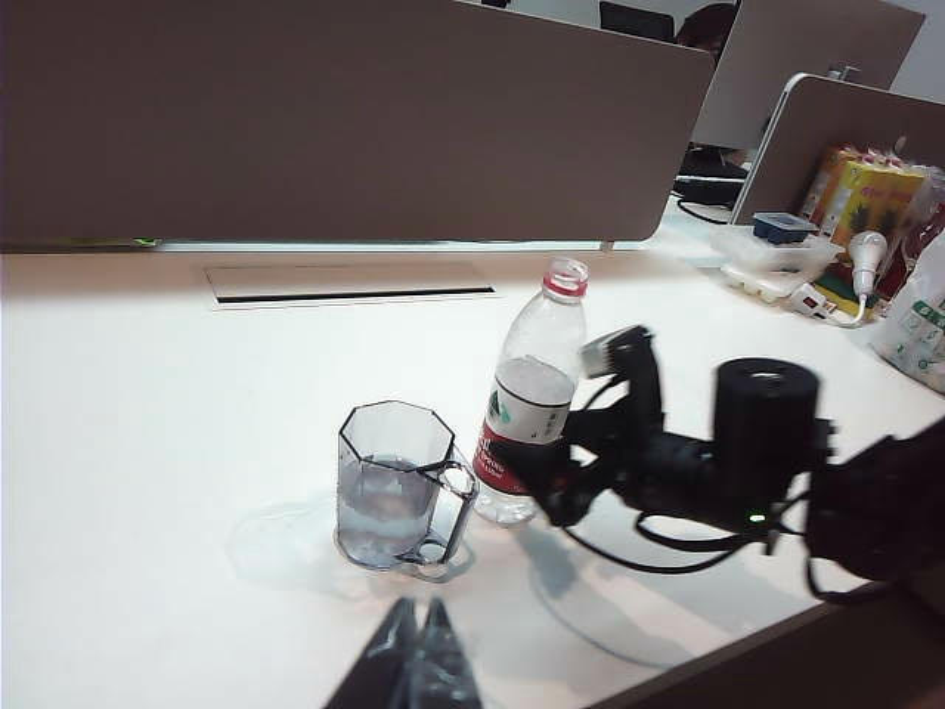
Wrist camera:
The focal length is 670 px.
the bottle at pixel [536, 377] sideways distance from gripper (cm): right: 4
